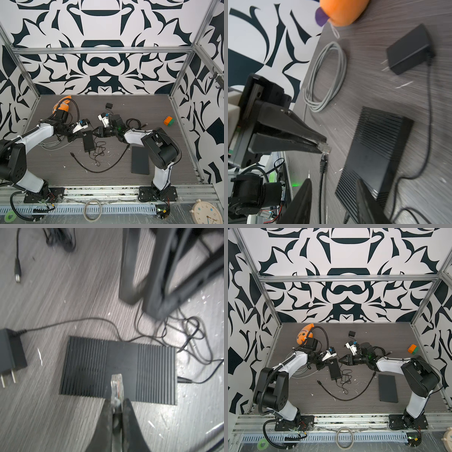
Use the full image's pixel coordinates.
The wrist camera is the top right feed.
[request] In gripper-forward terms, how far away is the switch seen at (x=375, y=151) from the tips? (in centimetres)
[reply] Approximately 6.1 centimetres.
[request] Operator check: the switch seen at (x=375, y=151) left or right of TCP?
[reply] Right.
